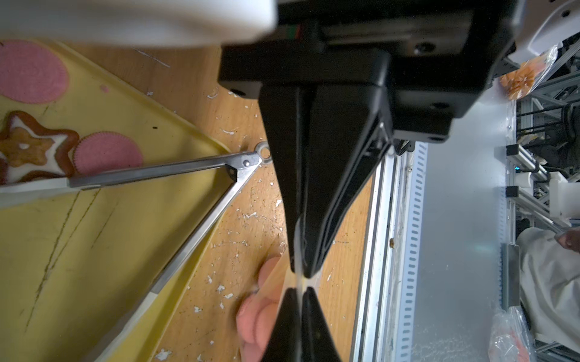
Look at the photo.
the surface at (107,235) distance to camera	16.9 centimetres
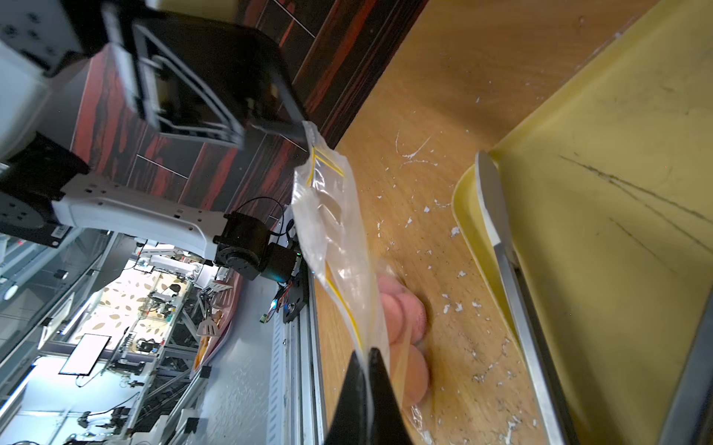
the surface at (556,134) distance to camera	18.9 centimetres
